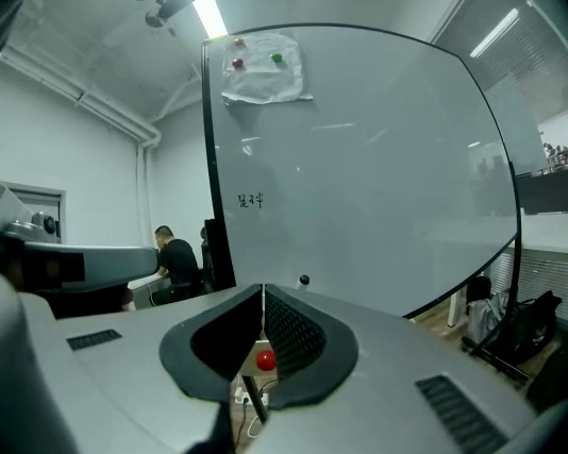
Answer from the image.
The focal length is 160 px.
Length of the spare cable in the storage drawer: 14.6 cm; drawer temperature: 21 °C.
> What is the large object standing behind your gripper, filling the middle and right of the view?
It is a large whiteboard with a dark frame.
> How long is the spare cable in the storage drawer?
The spare cable in the storage drawer is 14.6 cm long.
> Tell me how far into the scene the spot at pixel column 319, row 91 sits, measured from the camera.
29.6 centimeters
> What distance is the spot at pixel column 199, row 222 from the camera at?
211.2 centimeters
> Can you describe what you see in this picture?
Your dark gripper jaws are in front of a large whiteboard with a crumpled white sheet on it, in a room where a person sits at the left and bags lie at the right.
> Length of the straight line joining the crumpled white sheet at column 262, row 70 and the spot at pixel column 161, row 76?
267.8 centimeters
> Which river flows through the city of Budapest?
The Danube
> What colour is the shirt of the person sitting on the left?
Black
